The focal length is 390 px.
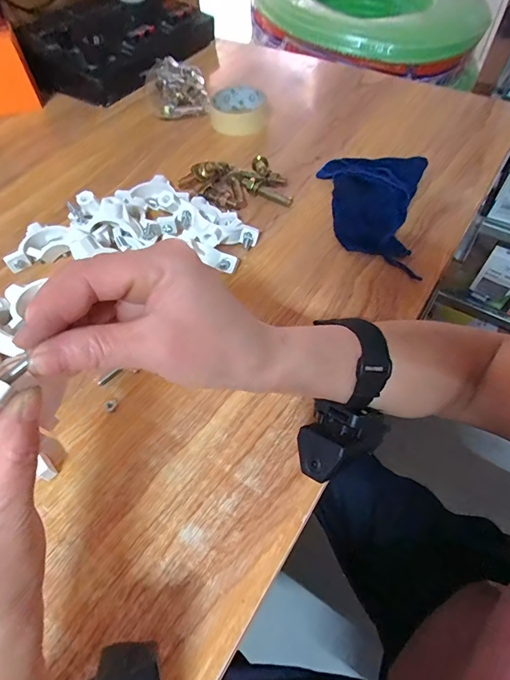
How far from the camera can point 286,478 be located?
0.943 ft

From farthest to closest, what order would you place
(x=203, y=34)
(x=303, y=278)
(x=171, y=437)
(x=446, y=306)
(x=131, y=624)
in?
1. (x=446, y=306)
2. (x=203, y=34)
3. (x=303, y=278)
4. (x=171, y=437)
5. (x=131, y=624)

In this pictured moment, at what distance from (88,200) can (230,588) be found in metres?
0.38

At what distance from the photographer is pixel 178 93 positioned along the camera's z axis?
1.902 ft

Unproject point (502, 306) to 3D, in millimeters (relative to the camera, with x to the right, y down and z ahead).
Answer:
(574, -77, 896)

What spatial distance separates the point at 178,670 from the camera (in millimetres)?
226

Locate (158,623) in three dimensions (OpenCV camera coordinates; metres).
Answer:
(-0.060, 0.175, 0.238)

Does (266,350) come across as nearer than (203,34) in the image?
Yes

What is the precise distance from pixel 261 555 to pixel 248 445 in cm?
7.6

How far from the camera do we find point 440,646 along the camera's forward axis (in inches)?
14.71

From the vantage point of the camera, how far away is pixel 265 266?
0.41m

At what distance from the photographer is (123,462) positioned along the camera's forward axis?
0.30 m

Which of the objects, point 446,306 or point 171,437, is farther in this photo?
point 446,306

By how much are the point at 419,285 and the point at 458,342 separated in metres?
0.11

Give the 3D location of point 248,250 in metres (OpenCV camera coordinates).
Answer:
(-0.007, -0.097, 0.421)

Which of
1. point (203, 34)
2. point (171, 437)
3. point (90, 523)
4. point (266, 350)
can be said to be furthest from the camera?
point (203, 34)

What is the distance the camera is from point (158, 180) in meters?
0.47

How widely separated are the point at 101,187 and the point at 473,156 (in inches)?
19.27

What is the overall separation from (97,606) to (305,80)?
77.9 centimetres

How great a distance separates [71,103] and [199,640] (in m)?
0.76

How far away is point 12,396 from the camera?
15.5 centimetres

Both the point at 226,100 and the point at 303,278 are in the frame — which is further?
the point at 226,100

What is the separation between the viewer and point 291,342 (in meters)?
0.21
